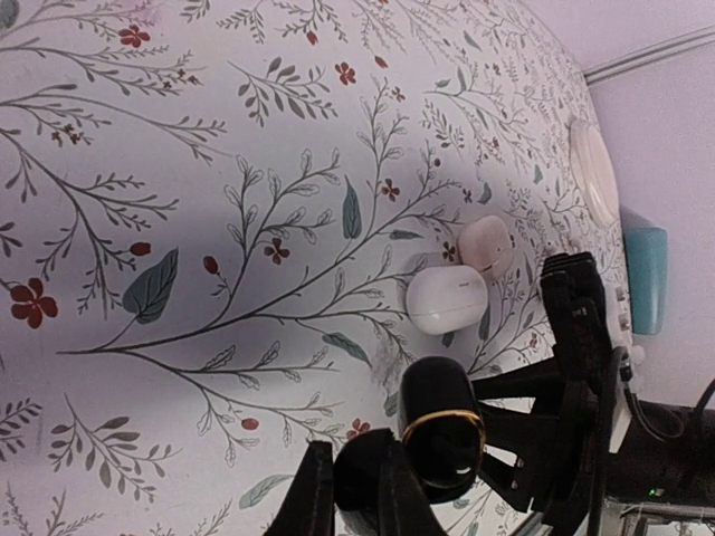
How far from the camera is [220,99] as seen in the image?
0.16 meters

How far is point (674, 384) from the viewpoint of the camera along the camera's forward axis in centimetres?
58.5

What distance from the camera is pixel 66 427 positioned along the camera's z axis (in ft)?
0.35

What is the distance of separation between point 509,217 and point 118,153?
30.1cm

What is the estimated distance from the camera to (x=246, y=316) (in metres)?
0.16

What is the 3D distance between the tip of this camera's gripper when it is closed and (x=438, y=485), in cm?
2.4

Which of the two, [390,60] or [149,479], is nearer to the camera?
[149,479]

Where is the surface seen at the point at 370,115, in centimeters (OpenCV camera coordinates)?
(1.0, -9.2, 22.6)

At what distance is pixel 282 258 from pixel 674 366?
0.85 meters

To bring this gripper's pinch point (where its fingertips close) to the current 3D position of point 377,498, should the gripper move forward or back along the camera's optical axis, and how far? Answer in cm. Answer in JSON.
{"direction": "back", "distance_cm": 2.6}

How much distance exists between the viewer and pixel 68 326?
0.372 feet

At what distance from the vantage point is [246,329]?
0.16 meters

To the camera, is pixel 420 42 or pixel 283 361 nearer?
pixel 283 361

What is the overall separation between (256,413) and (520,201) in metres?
0.30

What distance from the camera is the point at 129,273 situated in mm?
131

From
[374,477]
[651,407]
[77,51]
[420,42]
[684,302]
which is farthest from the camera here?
[684,302]

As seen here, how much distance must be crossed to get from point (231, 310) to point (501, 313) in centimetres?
21.7

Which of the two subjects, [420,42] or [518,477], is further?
[420,42]

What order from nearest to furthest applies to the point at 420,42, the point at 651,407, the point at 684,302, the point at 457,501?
1. the point at 651,407
2. the point at 457,501
3. the point at 420,42
4. the point at 684,302

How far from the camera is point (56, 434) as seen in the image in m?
0.10

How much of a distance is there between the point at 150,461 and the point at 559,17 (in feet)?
2.69

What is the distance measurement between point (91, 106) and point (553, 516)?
0.935 feet

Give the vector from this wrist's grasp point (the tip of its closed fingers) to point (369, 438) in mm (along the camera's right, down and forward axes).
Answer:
(3, -8, -5)

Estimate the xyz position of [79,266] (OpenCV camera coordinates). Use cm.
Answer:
(-10.4, 0.1, 11.9)

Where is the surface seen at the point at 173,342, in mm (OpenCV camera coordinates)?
(-72, 32, 139)

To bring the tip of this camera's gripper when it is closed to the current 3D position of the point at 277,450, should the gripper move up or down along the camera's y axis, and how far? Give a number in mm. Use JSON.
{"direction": "down", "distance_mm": 35}

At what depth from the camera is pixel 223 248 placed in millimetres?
159
